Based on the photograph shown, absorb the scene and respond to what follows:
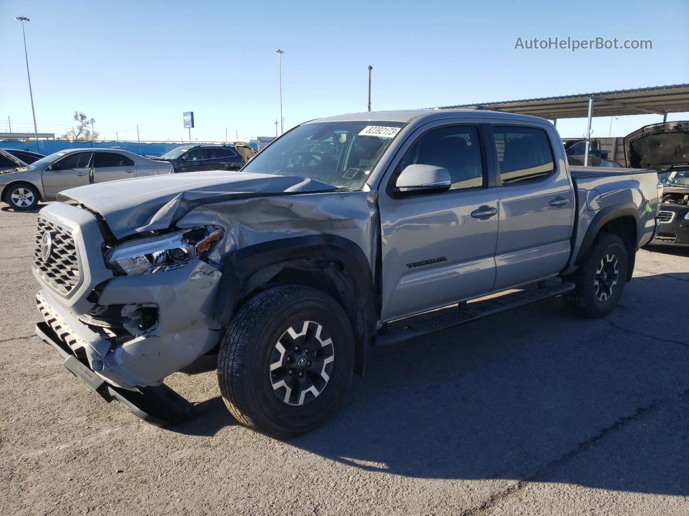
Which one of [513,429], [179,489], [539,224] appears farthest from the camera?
[539,224]

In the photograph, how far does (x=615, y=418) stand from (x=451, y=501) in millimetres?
1508

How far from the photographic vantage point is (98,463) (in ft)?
9.52

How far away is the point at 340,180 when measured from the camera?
378cm

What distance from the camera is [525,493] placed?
271 centimetres

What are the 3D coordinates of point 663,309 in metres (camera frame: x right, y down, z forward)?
(3.51, 0.56, 5.88)

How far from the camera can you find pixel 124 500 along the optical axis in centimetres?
261

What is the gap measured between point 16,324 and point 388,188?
378 centimetres

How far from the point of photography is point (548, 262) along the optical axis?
190 inches

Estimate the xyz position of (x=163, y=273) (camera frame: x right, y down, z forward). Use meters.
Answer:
(-0.92, 0.08, 2.72)

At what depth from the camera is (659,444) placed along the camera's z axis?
3.19m

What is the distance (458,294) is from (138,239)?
93.6 inches

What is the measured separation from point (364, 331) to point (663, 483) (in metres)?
1.83

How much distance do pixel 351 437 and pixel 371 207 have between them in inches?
56.5

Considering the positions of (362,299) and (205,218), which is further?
(362,299)

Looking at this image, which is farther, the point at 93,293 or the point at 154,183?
the point at 154,183

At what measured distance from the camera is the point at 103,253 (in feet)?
8.87

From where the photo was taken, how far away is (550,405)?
3.65 m

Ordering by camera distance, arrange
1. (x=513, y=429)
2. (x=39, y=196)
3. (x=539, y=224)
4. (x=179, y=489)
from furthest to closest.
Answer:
1. (x=39, y=196)
2. (x=539, y=224)
3. (x=513, y=429)
4. (x=179, y=489)

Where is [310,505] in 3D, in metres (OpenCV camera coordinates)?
(-0.17, 1.21, 2.61)

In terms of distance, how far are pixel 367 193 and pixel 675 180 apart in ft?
26.6

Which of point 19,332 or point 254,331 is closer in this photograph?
point 254,331

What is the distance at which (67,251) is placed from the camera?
9.57 ft
